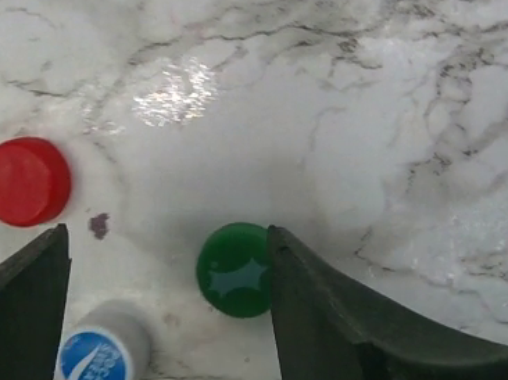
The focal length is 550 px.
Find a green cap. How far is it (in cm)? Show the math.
Pixel: (233, 269)
Edges: (233, 223), (233, 316)
Size in the image = 316 − 223 = 93 px
Real size ≈ 3.0 cm
Depth = focal length × real size ÷ size in the image = 550 × 3.0 ÷ 93 = 17.7 cm
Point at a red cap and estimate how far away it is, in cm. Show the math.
Pixel: (27, 180)
Edges: (26, 137), (26, 226)
Size in the image = 226 − 137 = 89 px
Real size ≈ 3.1 cm
Depth = focal length × real size ÷ size in the image = 550 × 3.1 ÷ 89 = 19.2 cm
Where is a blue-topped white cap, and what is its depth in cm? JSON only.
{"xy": [99, 357], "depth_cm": 18.4}
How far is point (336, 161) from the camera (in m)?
0.175
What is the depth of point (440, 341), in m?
0.071
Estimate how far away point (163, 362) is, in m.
0.195
